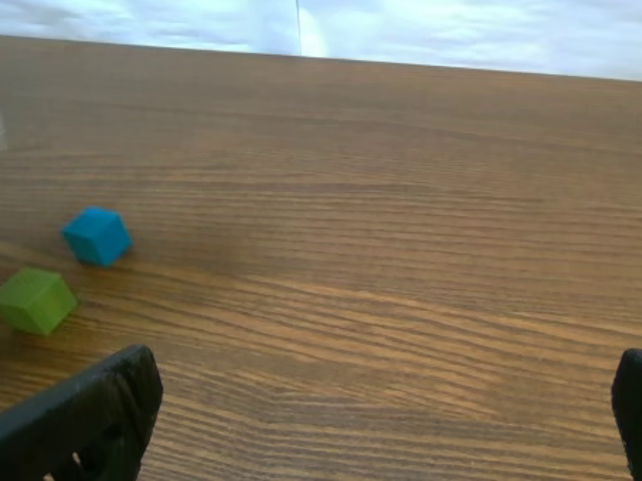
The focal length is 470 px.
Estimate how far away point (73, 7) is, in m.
0.622
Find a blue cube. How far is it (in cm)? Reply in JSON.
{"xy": [96, 236], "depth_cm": 30.3}
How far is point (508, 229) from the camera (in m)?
0.346
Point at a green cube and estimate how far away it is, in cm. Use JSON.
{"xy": [33, 301], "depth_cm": 26.0}
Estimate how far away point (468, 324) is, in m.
0.280
